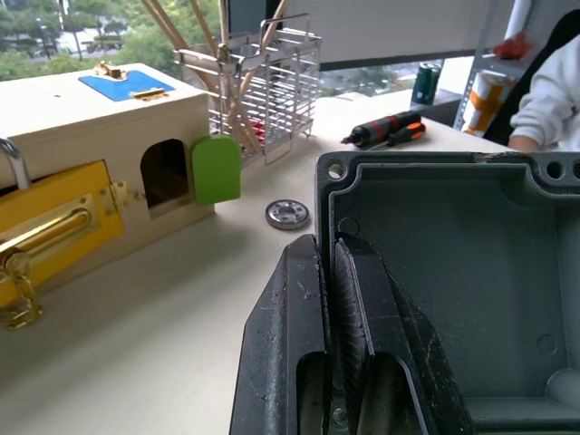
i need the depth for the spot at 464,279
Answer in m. 0.109
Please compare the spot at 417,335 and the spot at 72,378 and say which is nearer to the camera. spot at 417,335
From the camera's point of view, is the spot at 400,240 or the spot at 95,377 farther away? spot at 95,377
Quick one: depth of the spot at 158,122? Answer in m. 0.309
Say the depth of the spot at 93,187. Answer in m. 0.282
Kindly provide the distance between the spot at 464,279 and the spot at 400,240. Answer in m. 0.023
